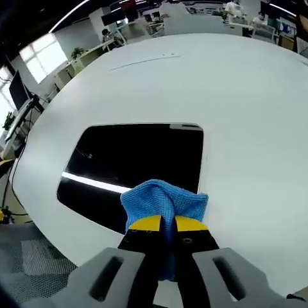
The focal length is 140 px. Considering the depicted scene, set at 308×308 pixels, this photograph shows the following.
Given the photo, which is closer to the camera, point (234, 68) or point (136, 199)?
point (136, 199)

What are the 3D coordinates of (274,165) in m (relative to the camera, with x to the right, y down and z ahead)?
(0.154, 0.014, 0.120)

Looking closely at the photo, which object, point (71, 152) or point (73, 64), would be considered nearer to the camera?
point (71, 152)

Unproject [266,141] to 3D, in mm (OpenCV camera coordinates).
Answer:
(156, -18, 139)

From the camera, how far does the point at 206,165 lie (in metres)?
0.148

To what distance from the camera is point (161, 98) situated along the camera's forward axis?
0.238 meters

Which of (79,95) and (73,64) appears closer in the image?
(79,95)

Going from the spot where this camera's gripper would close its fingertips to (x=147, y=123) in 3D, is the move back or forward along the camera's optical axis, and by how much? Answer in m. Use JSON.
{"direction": "forward", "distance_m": 0.083}

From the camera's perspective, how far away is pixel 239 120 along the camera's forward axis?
16.8 centimetres

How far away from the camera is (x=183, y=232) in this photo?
3.07 inches

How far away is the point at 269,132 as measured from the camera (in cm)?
14.4

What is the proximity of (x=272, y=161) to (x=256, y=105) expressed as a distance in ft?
0.369

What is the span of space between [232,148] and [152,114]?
136 millimetres

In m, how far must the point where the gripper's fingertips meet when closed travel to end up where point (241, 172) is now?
0.091

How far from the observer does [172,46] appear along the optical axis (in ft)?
1.451

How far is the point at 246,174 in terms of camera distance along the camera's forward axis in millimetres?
129

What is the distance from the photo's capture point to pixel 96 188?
16.8 cm

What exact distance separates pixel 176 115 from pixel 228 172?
0.117 meters

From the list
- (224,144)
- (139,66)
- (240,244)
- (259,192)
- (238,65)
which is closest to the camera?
(240,244)

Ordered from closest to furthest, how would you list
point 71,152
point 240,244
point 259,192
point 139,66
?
point 240,244 → point 259,192 → point 71,152 → point 139,66

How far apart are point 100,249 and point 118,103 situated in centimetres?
26.6

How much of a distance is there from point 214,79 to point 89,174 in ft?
0.987

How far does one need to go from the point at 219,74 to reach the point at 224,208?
282 millimetres

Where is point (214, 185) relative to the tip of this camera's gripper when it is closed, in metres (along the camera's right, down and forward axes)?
(0.048, -0.023, 0.008)

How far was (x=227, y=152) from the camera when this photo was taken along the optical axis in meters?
0.149

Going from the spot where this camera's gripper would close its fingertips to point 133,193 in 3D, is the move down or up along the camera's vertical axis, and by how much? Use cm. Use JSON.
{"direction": "up", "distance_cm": 2.1}

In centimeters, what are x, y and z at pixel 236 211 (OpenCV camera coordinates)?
(8.6, 6.0, 11.3)
